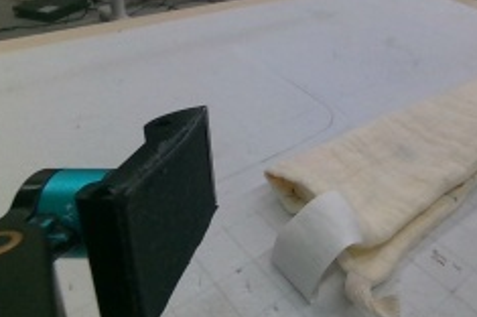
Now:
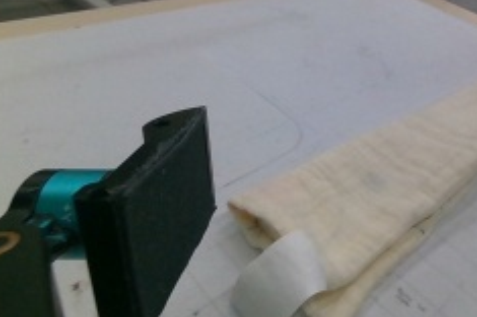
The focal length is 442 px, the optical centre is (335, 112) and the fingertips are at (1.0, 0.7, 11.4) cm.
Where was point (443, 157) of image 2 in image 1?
[473, 129]
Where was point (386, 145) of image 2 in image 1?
[416, 120]
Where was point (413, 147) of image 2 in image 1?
[442, 122]
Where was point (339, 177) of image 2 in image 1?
[371, 150]
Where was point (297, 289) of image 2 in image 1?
[334, 241]
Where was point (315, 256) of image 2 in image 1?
[350, 213]
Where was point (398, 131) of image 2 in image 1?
[428, 108]
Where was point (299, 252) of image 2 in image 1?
[334, 208]
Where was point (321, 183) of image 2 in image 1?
[354, 155]
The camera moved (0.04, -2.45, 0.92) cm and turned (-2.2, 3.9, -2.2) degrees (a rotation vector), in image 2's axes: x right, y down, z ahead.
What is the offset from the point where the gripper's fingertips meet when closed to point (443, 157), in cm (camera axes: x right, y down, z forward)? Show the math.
Same point in image 1: (473, 129)
Lens distortion: small
Without the rotation = (473, 129) rotated by (2.2, -3.9, 2.2) degrees = (440, 116)
Shift in y = 116 - 157 = -41 px
Pixels from centre = 116 - 112 = 4 px
Depth = (focal length · move down - pixels from centre · move ahead) / shift = (442 · (-2.45) - 4 · 0.92) / (-41) = (-1082.9 - 3.68) / (-41) = -1086.58 / (-41) = 26.5 cm
Right of the camera = (x - centre x) · depth / focal length = (443 - 335) · 26.5 / 442 = 6.5 cm
Down from the camera = (y - centre y) · depth / focal length = (157 - 112) · 26.5 / 442 = 2.7 cm
Offset = (right, down, depth) - fingertips = (6.5, 2.7, 26.5) - (1.0, 0.7, 11.4) = (5.5, 2.0, 15.1) cm
Is that point where the fingertips would close? no
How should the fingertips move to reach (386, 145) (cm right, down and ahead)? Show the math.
Same point in image 1: (416, 120)
Lens distortion: small
Without the rotation = (416, 120) rotated by (2.2, -3.9, 2.2) degrees = (385, 106)
Shift in y = 106 - 145 = -39 px
Pixels from centre = 106 - 112 = -6 px
Depth = (focal length · move down - pixels from centre · move ahead) / shift = (442 · (-2.45) - (-6) · 0.92) / (-39) = (-1082.9 - (-5.52)) / (-39) = -1077.38 / (-39) = 27.6 cm
Right of the camera = (x - centre x) · depth / focal length = (386 - 335) · 27.6 / 442 = 3.2 cm
Down from the camera = (y - centre y) · depth / focal length = (145 - 112) · 27.6 / 442 = 2.1 cm
Offset = (right, down, depth) - fingertips = (3.2, 2.1, 27.6) - (1.0, 0.7, 11.4) = (2.2, 1.4, 16.2) cm
Is that point where the fingertips would close? no
